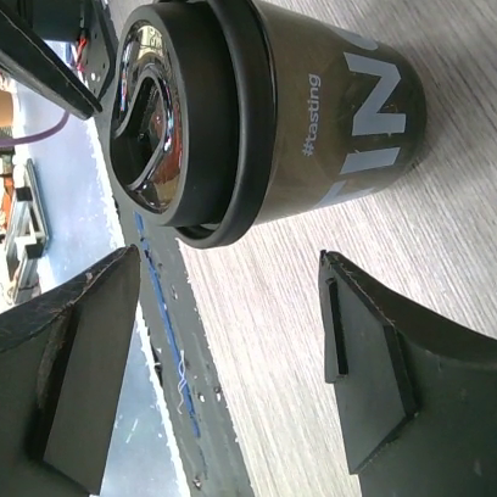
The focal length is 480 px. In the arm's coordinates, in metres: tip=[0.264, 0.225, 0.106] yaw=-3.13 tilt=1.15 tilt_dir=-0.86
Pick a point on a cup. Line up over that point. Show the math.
Cup: at (258, 112)
Going straight down, the gripper lands at: (412, 234)
Error right in the picture ≈ 0.021 m (measured parallel to the ground, though from here the point appears left of the landing spot)
Error up in the picture ≈ 0.044 m
Picture right, in the arm's axes = (cos(yaw), sin(yaw)) = (cos(-3.13), sin(-3.13)) = (-1.000, -0.012)
Picture up, in the arm's axes = (-sin(yaw), cos(yaw)) = (0.012, -1.000)
Move = error right × picture right + error up × picture up = 0.021 × (-1.000, -0.012) + 0.044 × (0.012, -1.000) = (-0.020, -0.044) m
New position = tip + move = (0.264, 0.225) + (-0.020, -0.044) = (0.244, 0.181) m
Length of the move = √((-0.020)² + (-0.044)²) = 0.048 m
Already lined up (within 0.02 m)? 0.048 ≥ 0.02, so no
